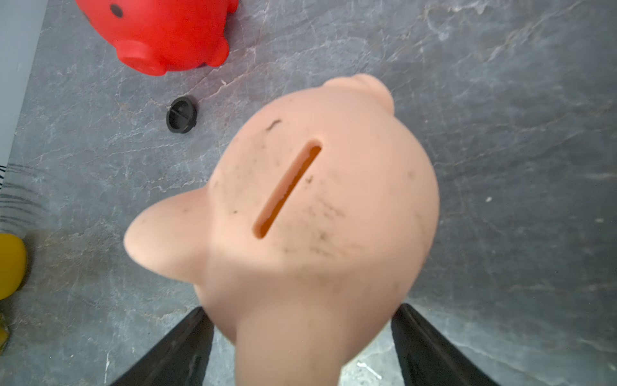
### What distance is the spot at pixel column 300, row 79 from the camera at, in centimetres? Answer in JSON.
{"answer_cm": 18.1}

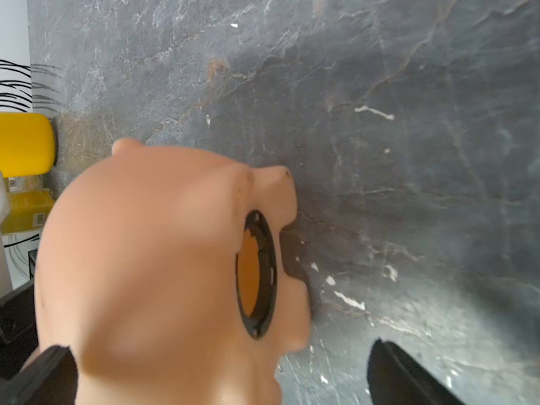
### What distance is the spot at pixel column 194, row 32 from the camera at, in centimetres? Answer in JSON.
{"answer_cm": 19.5}

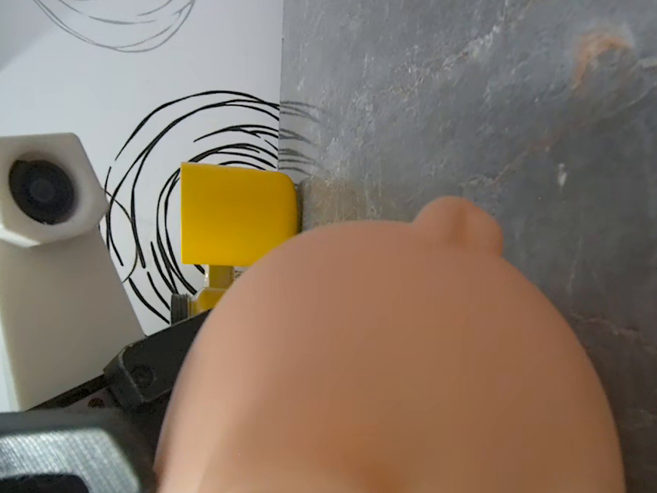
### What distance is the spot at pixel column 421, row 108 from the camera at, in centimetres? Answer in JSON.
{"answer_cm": 23.0}

